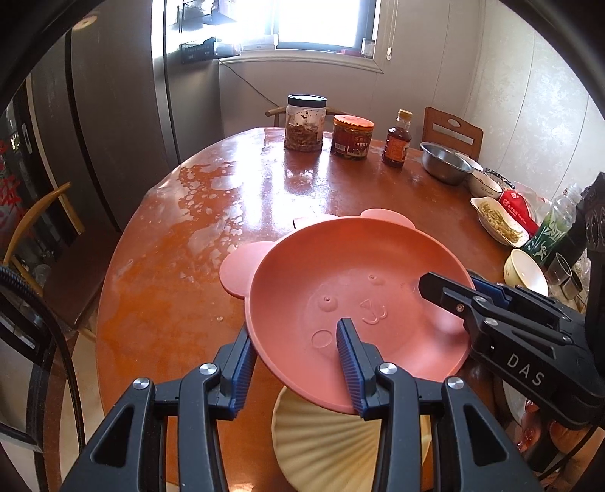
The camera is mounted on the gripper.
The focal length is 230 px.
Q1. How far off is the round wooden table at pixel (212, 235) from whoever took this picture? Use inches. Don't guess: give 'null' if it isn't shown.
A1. Somewhere near 12.4 in.

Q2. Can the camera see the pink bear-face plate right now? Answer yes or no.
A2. yes

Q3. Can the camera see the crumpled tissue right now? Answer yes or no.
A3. no

